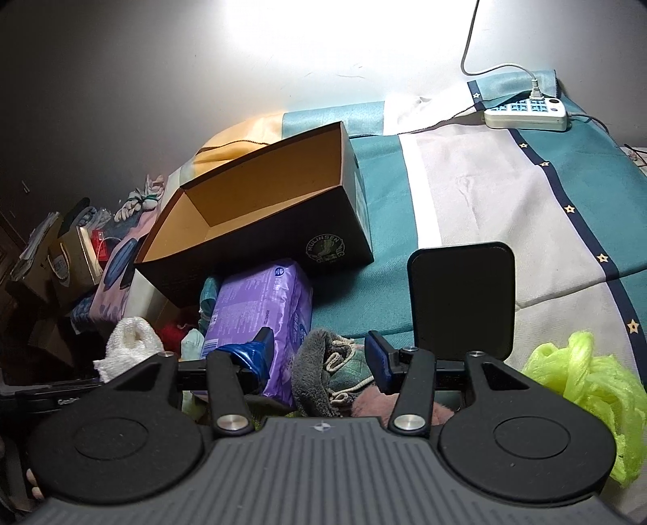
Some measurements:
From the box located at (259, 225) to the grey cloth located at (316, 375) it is 6.5 inches.
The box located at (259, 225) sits 12.1 inches from the camera.
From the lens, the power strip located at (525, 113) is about 15.8 inches away.
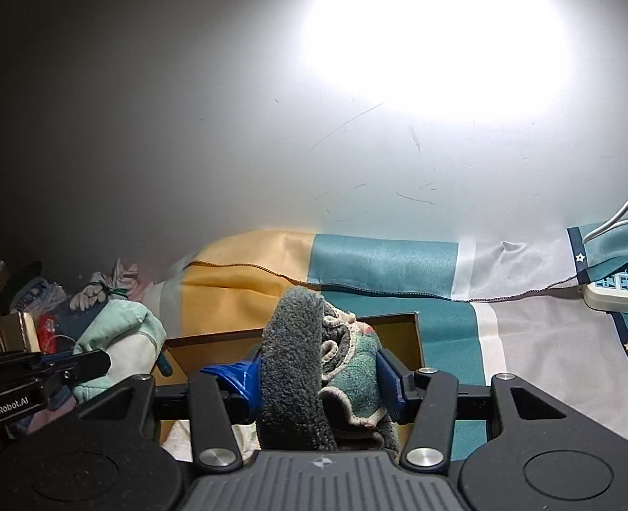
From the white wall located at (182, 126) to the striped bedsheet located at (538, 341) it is 25.5 inches.
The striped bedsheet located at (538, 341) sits 14.6 inches from the camera.
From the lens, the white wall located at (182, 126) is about 22.4 inches away.
